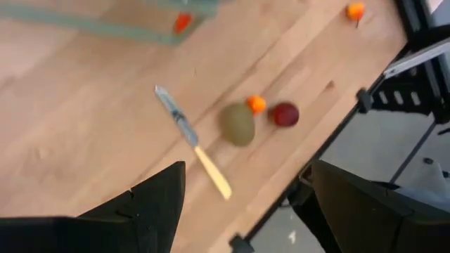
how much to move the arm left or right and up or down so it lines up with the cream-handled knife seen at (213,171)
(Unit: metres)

I'd say 0.033 m to the left and 0.138 m down.

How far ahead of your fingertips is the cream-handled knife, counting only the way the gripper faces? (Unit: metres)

Estimated 0.229 m.

